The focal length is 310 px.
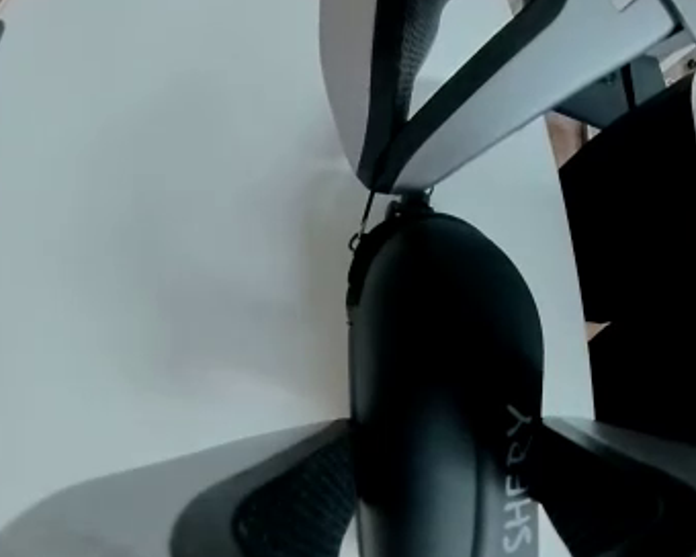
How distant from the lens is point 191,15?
0.487 feet

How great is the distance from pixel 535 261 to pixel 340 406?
108 mm

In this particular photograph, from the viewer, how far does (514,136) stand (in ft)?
0.440

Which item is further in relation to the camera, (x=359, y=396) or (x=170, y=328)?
(x=170, y=328)

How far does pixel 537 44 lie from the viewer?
0.182 ft

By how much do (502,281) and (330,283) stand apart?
0.221 ft

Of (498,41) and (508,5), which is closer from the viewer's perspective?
(498,41)

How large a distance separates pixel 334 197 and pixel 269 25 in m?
0.112

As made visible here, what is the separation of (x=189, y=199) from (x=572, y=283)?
182mm

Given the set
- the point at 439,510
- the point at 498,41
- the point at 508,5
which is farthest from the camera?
the point at 508,5

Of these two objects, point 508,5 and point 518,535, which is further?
point 508,5

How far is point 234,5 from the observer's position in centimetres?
14.8

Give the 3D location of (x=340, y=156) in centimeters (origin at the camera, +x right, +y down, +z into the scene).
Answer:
(-0.5, -5.4, 13.5)

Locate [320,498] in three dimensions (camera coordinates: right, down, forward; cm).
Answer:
(-1.2, 6.7, 8.7)

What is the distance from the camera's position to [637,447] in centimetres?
5.3

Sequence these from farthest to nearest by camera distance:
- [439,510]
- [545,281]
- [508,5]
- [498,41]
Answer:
[508,5] > [545,281] > [439,510] > [498,41]

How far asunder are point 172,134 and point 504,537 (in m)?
0.212

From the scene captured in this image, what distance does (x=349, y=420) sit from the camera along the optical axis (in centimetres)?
11.1

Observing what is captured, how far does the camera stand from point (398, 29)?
6.7 cm

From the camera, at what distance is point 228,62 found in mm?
143

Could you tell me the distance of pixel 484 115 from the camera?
0.071 m

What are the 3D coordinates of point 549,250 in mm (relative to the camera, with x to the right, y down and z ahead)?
(95, -13, 126)
